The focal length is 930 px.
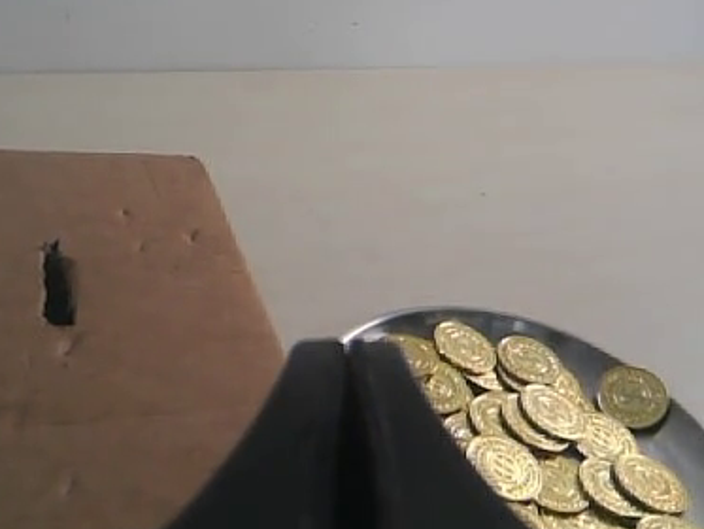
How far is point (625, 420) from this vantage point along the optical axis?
0.47 metres

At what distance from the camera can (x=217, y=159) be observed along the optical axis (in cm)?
62.5

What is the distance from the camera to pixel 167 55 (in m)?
0.72

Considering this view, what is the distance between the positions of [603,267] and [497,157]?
14.9 cm

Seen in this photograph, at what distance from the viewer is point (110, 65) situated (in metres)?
0.70

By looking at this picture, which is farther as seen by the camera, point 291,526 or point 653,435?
point 653,435

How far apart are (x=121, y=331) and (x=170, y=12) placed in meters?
0.47

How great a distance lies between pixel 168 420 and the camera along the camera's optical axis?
0.26 m

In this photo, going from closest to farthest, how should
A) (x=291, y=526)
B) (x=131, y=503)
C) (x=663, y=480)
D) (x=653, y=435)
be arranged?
(x=291, y=526) → (x=131, y=503) → (x=663, y=480) → (x=653, y=435)

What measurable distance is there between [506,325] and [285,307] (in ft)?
0.39

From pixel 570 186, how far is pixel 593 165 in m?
0.05

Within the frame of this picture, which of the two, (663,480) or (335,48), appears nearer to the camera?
(663,480)

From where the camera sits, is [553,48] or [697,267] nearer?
[697,267]

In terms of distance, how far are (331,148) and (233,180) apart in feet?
0.32

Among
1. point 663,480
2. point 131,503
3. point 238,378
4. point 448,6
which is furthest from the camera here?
point 448,6

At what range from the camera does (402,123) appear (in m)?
0.74

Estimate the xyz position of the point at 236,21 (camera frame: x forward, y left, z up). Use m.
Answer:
(0.734, 0.093, 0.196)

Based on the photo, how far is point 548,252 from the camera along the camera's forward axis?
611 mm

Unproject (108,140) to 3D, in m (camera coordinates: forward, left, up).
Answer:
(0.615, 0.163, 0.083)

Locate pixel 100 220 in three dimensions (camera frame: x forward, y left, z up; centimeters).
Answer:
(33.6, 9.1, 1.6)

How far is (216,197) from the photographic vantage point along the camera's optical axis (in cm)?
36.6

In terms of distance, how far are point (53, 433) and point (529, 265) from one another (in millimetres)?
395

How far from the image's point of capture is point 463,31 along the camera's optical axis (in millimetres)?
852
